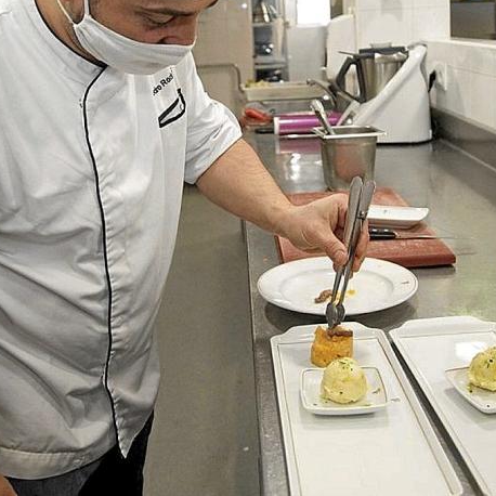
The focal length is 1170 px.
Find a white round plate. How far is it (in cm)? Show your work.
Position in the image: (321, 277)
Endpoints: (258, 285), (417, 286)
Size in pixels = sqrt((417 - 258)^2 + (286 - 285)^2) = 159 px
Physical size: about 25.1 cm
Distance from the camera = focal length * physical size / size in pixels = 1170 * 25.1 / 159 = 184.7 cm
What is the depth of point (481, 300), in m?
1.773
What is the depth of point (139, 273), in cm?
164.7
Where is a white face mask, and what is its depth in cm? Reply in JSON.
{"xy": [117, 41], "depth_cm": 152.0}
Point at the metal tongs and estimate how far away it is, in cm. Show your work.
Position in the image: (350, 242)
Endpoints: (331, 328), (361, 179)
Size in pixels = sqrt((361 - 331)^2 + (328 - 179)^2) = 152 px
Physical size: about 21.4 cm
Distance from the camera = focal length * physical size / size in pixels = 1170 * 21.4 / 152 = 164.7 cm
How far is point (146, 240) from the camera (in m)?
1.650
